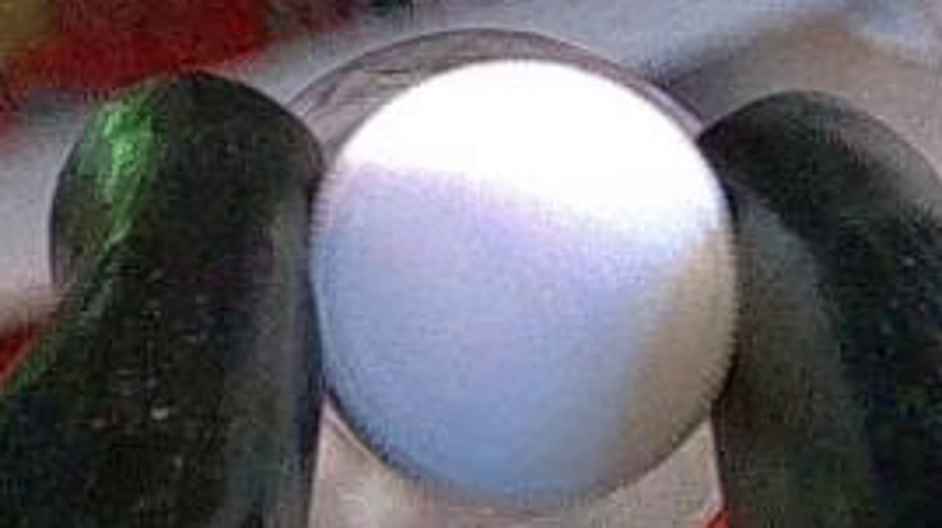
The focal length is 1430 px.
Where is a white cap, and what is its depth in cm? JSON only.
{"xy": [520, 225], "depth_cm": 8.9}
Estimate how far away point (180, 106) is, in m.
0.095
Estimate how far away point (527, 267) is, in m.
0.089
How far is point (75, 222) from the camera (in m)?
0.091
